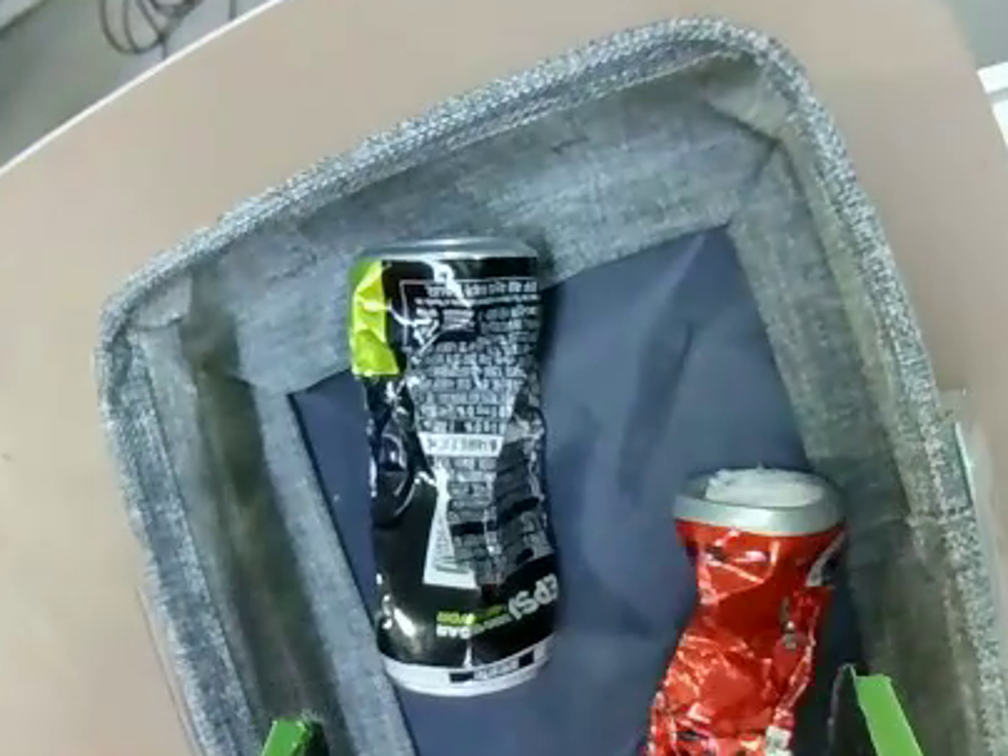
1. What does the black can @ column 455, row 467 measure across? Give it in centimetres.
Looks like 5.4 centimetres.
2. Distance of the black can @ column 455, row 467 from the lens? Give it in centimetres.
Depth: 25.8 centimetres.
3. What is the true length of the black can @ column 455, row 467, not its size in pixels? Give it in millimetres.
About 131 millimetres, I think.
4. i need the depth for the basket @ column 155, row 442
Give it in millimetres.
I'd say 275 millimetres.
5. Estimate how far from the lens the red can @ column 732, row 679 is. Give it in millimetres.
244 millimetres, roughly.
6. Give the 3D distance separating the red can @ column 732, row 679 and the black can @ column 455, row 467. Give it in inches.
Roughly 4.0 inches in a straight line.
